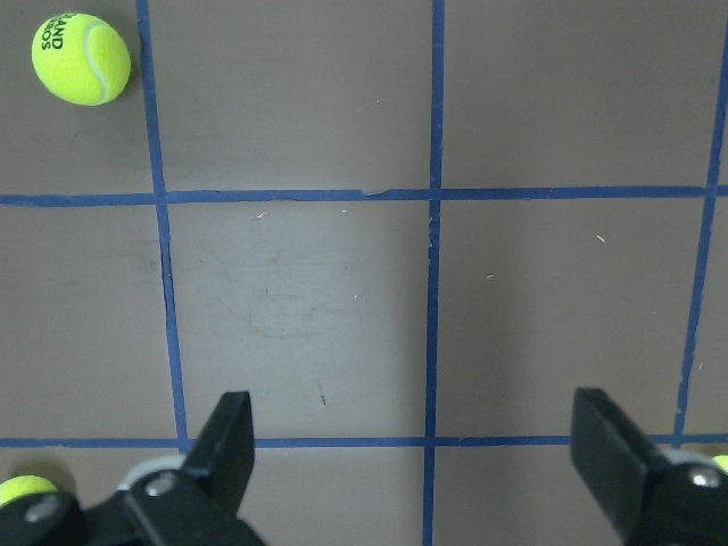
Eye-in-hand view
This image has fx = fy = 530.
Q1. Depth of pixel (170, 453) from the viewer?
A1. Approximately 51.8 cm.

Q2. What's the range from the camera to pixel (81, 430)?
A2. Approximately 51.3 cm.

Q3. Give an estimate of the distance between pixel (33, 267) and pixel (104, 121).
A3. Approximately 14.9 cm.

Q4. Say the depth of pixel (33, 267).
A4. Approximately 47.7 cm.

